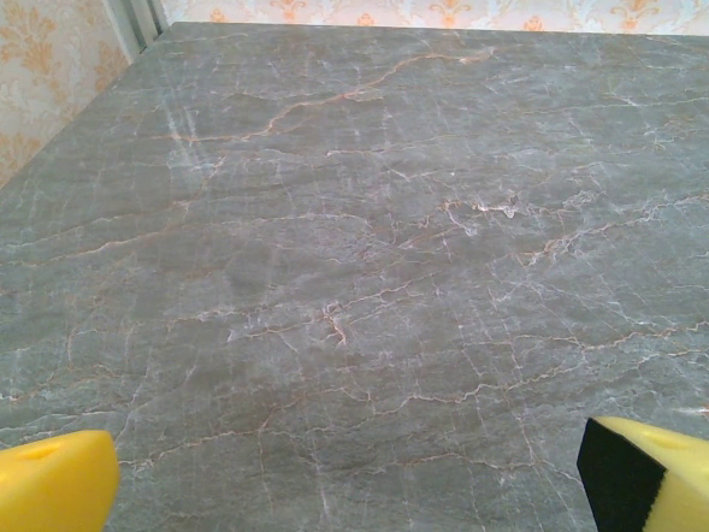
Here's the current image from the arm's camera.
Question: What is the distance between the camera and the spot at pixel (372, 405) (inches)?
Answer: 7.1 in

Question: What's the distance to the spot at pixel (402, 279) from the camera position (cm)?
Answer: 21.8 cm

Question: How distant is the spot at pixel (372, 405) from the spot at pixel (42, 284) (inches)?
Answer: 6.8 in

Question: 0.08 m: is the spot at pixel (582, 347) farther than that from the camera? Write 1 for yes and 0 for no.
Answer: 1

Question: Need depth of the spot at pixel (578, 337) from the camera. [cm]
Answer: 19.4 cm

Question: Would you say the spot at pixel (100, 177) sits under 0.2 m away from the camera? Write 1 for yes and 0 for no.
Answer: 0

